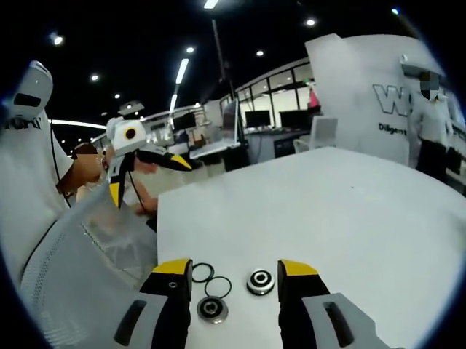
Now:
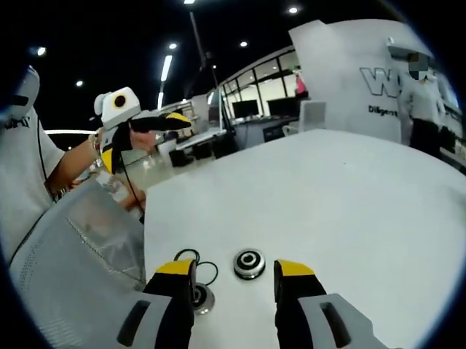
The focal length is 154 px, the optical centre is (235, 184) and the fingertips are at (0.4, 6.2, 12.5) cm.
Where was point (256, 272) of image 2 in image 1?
[267, 289]
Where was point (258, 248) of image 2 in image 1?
[269, 268]
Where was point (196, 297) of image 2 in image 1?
[212, 308]
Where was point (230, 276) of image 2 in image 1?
[243, 291]
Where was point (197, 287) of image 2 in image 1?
[213, 300]
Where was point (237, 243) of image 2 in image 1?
[250, 260]
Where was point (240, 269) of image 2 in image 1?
[253, 286]
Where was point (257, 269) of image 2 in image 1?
[268, 287]
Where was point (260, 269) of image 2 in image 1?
[270, 287]
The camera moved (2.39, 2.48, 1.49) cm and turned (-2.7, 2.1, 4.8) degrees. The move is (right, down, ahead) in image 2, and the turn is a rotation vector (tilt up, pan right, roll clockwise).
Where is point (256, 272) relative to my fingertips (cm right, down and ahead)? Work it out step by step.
Match in image 1: (267, 289)
Lens distortion: too large to triangulate
Estimated depth ~ 16.5 cm
Right of the camera ~ 2.6 cm
Down from the camera ~ 10.7 cm
Offset = (right, down, depth) - fingertips = (2.6, 10.7, 16.5) - (0.4, 6.2, 12.5) = (2.2, 4.5, 4.0) cm
Between the fingers? no
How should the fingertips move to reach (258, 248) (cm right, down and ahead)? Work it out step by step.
Match in image 1: (269, 268)
Lens distortion: too large to triangulate
Estimated depth ~ 21.8 cm
Right of the camera ~ 3.5 cm
Down from the camera ~ 9.7 cm
Offset = (right, down, depth) - fingertips = (3.5, 9.7, 21.8) - (0.4, 6.2, 12.5) = (3.1, 3.5, 9.3) cm
Between the fingers? no
